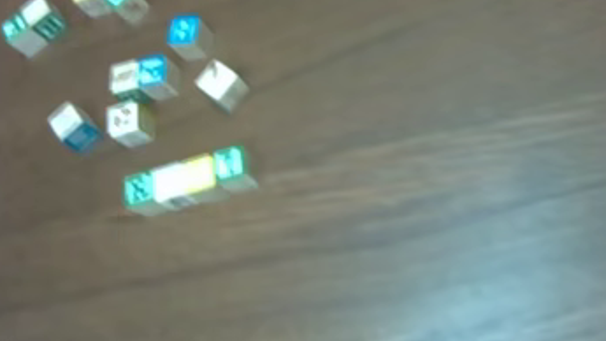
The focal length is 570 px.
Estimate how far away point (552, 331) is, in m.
0.412
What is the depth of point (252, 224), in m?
0.506
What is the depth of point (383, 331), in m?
0.445
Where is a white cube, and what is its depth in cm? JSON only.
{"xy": [220, 81], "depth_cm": 53.1}
